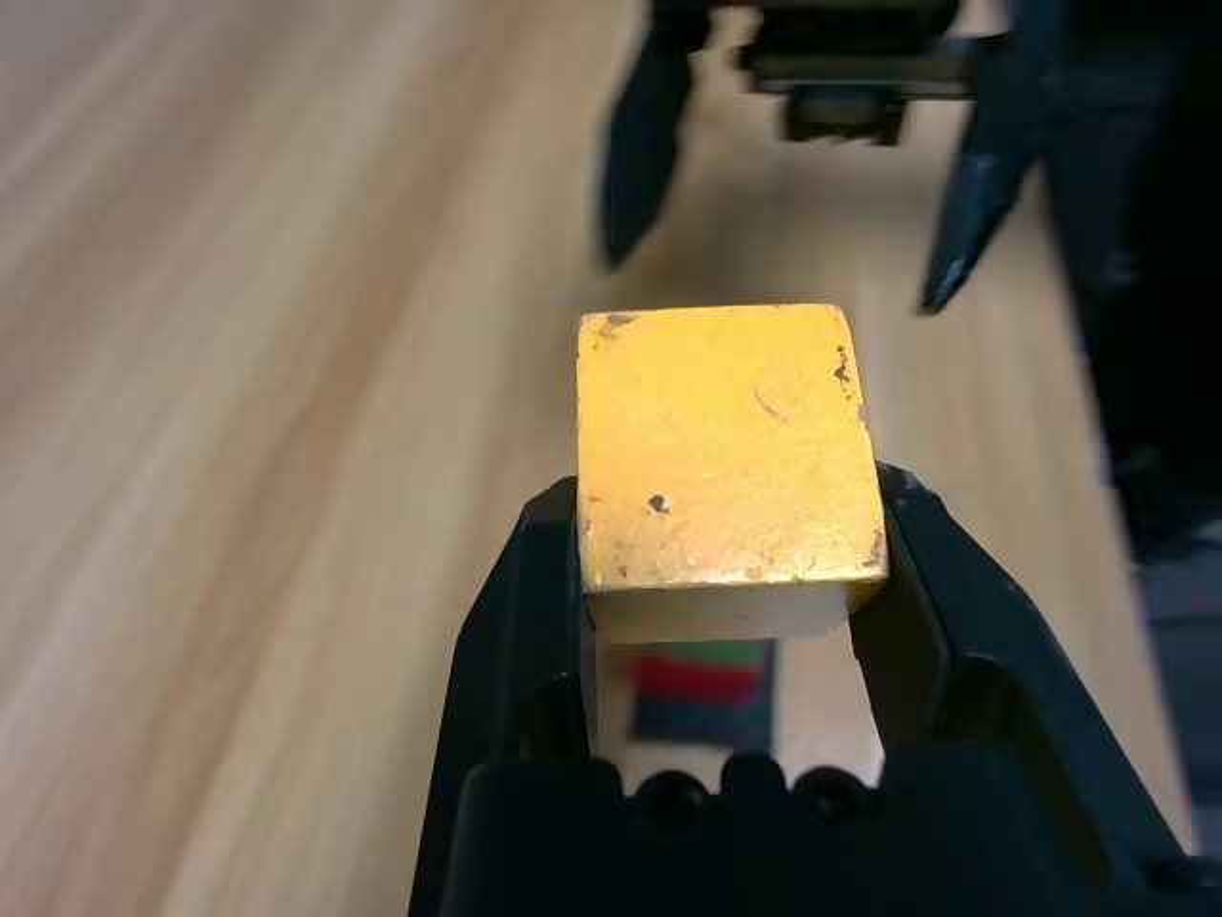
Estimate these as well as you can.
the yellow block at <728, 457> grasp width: 4.1 centimeters.
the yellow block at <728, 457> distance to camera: 10.6 centimeters.
